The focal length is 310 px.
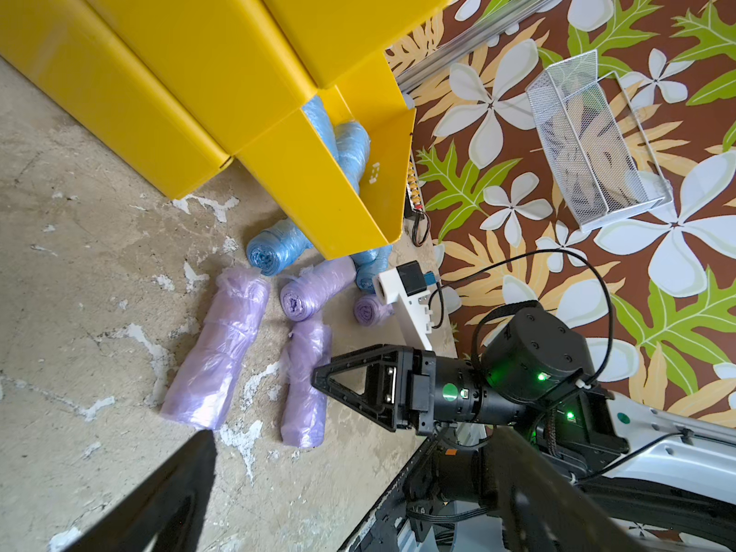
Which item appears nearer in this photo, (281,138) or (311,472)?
(281,138)

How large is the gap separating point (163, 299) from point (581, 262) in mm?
722

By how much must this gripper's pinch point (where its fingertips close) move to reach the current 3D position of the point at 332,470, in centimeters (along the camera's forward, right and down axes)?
(21.8, -3.3, 13.4)

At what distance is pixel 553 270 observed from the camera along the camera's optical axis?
67.0 cm

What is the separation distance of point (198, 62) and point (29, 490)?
0.690 feet

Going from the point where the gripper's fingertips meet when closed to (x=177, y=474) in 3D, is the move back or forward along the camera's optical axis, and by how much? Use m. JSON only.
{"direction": "back", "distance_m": 0.022}

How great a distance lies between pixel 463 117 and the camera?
764 mm

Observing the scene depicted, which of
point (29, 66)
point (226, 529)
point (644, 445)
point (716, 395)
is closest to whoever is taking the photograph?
point (29, 66)

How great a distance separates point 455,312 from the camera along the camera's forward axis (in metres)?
0.78

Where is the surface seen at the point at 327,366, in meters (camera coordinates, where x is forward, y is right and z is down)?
(0.272, -0.036, 0.074)

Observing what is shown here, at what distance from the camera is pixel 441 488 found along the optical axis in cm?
45.8

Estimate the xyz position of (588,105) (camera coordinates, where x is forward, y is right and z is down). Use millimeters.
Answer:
(631, 440, -321)

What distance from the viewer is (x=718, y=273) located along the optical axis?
0.54 meters

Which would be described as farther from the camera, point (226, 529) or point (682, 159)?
point (682, 159)

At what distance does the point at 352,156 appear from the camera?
9.88 inches

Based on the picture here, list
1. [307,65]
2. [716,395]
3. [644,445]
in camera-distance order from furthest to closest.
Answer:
[716,395], [644,445], [307,65]

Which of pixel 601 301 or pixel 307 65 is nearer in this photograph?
pixel 307 65

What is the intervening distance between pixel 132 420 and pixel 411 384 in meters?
0.20

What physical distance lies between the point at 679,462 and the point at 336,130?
39.9 cm

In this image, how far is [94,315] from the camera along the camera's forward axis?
179 mm

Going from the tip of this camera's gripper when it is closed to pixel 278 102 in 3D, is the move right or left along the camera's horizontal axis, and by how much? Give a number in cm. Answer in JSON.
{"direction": "left", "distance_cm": 4.3}

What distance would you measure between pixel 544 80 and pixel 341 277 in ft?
1.67

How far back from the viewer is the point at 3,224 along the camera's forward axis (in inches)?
6.08

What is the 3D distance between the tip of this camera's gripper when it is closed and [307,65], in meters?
0.15

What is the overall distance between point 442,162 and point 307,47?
2.344 ft

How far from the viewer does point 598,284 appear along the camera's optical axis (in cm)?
63.0

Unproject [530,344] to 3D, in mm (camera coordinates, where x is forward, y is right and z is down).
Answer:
(246, 125, 49)
